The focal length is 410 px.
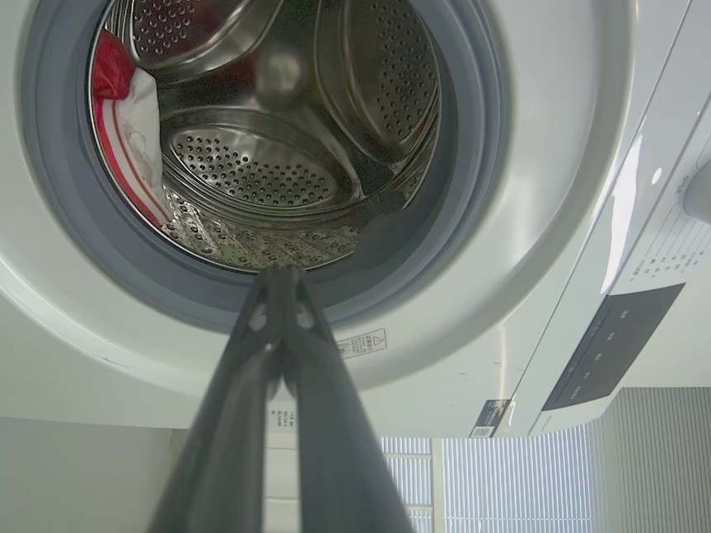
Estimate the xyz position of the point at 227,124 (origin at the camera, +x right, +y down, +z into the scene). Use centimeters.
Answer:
(-21.0, -23.5, 64.3)

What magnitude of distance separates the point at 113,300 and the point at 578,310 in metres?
0.415

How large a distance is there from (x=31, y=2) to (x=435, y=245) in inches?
12.95

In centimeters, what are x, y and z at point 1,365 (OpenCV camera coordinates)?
(-36.0, 10.3, 36.1)

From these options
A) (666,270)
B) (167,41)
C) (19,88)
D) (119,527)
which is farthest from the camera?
(119,527)

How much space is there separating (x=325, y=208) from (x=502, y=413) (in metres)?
0.449

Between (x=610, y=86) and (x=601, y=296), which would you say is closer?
(x=610, y=86)

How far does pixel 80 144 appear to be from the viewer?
309 millimetres

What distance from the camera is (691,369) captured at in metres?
0.488

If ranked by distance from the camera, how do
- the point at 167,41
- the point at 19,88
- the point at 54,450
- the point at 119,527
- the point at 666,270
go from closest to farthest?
the point at 19,88
the point at 666,270
the point at 167,41
the point at 54,450
the point at 119,527

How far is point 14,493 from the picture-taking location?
2.064 ft

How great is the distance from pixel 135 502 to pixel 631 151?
1.401 metres

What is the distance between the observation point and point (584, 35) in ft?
0.871

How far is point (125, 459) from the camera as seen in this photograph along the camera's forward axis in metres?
1.050

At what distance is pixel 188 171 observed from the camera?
67.9 cm

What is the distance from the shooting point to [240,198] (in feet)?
2.343

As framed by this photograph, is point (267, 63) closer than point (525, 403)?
No

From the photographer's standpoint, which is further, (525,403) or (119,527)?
(119,527)

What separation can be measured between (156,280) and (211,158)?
382 millimetres

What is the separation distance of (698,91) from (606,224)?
0.100 m

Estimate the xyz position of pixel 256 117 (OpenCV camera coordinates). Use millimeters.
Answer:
(-160, -243, 639)

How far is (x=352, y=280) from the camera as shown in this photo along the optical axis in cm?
38.7

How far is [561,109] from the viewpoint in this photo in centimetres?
29.2
